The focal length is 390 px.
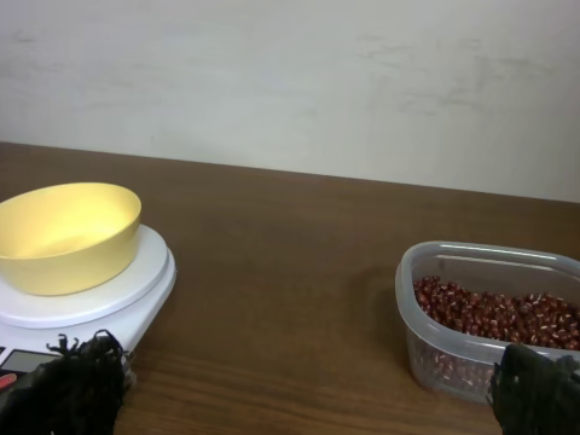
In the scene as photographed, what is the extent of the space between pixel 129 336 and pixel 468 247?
10.91 inches

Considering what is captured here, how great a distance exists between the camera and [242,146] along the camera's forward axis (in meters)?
0.635

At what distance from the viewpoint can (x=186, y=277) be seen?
15.61 inches

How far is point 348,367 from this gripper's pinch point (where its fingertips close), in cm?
22.8

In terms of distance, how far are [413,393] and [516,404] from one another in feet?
0.728

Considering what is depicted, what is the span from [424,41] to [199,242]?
1.277 feet

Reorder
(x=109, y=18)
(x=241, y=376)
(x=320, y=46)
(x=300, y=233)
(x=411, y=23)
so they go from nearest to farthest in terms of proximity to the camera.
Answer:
(x=241, y=376), (x=300, y=233), (x=411, y=23), (x=320, y=46), (x=109, y=18)

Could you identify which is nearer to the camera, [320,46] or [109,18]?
[320,46]

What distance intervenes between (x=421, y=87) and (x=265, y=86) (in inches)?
8.83

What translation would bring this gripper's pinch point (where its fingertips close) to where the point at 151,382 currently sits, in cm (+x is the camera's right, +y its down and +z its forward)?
(-10.6, 8.6, 19.6)

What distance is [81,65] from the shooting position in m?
0.623

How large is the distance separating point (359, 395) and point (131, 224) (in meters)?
0.219

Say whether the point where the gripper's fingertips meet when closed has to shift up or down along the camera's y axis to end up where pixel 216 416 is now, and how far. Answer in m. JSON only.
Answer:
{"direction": "down", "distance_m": 0.100}

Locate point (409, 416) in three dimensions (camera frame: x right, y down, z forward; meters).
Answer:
(0.083, 0.139, 0.268)

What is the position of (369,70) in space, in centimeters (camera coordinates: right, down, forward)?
(11.1, -20.6, 54.2)

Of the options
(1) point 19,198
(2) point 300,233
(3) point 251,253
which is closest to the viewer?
(1) point 19,198

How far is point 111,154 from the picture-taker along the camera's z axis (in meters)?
0.681

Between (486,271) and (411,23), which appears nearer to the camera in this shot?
(486,271)

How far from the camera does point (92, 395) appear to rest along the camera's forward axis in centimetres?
8.6

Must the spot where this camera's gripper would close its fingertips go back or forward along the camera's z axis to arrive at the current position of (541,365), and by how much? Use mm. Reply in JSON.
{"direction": "back", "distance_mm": 19}

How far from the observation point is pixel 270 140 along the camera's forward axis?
0.620 meters

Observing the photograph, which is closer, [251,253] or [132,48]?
[251,253]

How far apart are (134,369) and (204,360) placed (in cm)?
5.1

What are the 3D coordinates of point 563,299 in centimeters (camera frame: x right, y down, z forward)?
(22.4, 6.7, 30.6)

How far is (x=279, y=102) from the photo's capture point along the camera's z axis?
0.589 meters

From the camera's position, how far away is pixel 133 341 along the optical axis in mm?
303

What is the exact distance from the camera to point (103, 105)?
64.9 cm
